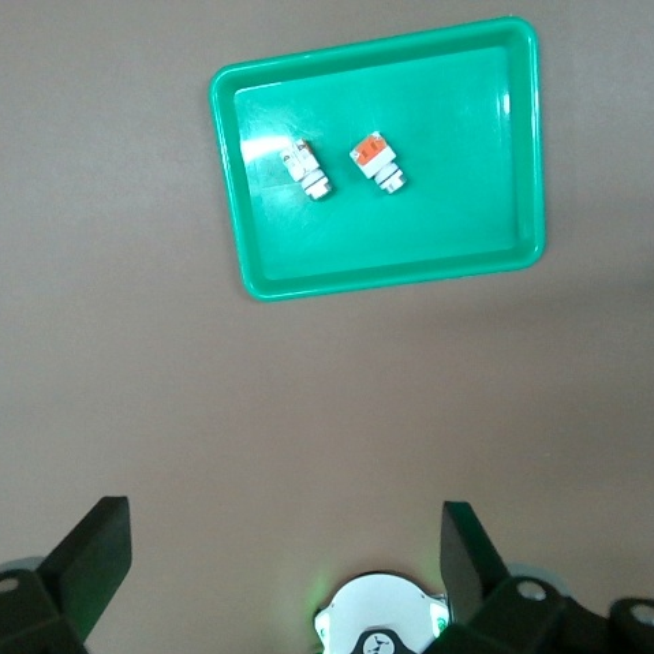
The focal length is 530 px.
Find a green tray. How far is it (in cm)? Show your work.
Position in the image: (449, 94)
Edges: (227, 192), (540, 138)
Apparent span = sqrt((540 - 227)^2 + (192 - 138)^2) = 318 px
Physical span: about 33.6 cm
Depth = focal length * physical span / apparent span = 530 * 33.6 / 318 = 56.0 cm
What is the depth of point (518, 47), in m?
0.532
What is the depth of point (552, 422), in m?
0.658
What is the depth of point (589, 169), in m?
0.575
